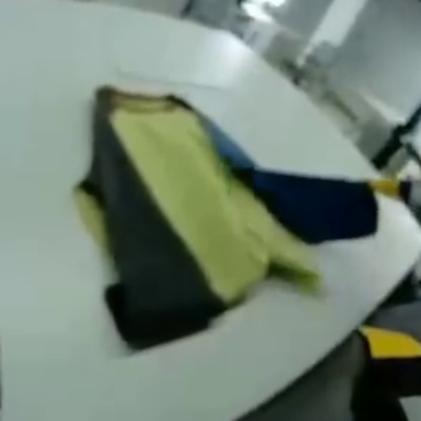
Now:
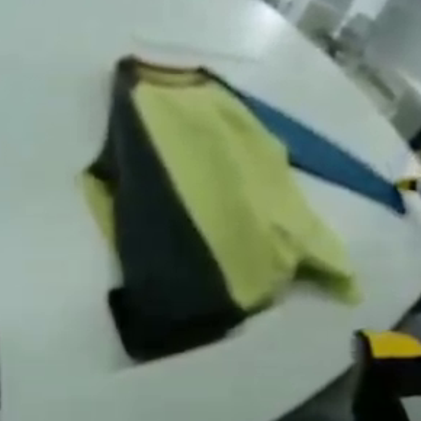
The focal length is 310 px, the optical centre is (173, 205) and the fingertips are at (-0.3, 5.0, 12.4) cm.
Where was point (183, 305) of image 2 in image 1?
[171, 298]
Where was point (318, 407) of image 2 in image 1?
[300, 391]
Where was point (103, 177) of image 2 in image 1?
[93, 192]
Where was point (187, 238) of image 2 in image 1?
[171, 242]
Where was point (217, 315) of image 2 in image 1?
[200, 309]
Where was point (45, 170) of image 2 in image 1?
[40, 185]
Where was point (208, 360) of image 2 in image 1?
[195, 349]
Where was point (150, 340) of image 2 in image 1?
[143, 331]
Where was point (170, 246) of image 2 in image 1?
[156, 249]
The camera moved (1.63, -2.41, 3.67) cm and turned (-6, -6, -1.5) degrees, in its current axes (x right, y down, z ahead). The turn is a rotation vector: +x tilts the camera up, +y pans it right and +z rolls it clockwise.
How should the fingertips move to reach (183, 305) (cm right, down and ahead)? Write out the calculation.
Match in image 1: (171, 298)
Lens distortion: small
Corrected for the turn = (171, 298) rotated by (6, 6, 1.5) degrees = (201, 264)
Parallax in y = 264 - 305 = -41 px
Pixels from centre = 264 - 205 = 59 px
Depth = (focal length · move down - pixels from centre · move ahead) / parallax = (310 · (-2.41) - 59 · 3.67) / (-41) = (-747.1 - 216.53) / (-41) = -963.63 / (-41) = 23.5 cm
Right of the camera ≈ 0.8 cm
Down from the camera ≈ 7.9 cm
From the fingertips = (right, down, depth) - fingertips = (0.8, 7.9, 23.5) - (-0.3, 5.0, 12.4) = (1.1, 2.9, 11.1) cm
Is that point where the fingertips would close? no
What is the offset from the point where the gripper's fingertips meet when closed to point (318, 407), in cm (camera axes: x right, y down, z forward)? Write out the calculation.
Match in image 1: (300, 391)
Lens distortion: too large to triangulate
Depth by eye ≈ 23.6 cm
Right of the camera ≈ 14.6 cm
Down from the camera ≈ 20.2 cm
From the fingertips = (right, down, depth) - fingertips = (14.6, 20.2, 23.6) - (-0.3, 5.0, 12.4) = (14.9, 15.2, 11.2) cm
Is that point where the fingertips would close? no
